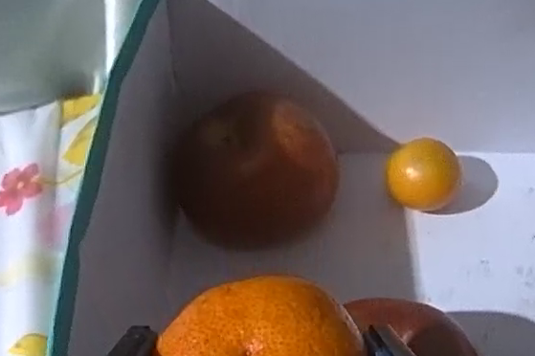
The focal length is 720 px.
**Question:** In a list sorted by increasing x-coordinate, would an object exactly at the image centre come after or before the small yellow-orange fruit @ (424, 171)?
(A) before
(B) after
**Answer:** A

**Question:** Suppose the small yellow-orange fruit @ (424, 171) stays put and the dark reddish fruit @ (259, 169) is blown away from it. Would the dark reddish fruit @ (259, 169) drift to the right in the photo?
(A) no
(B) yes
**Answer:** A

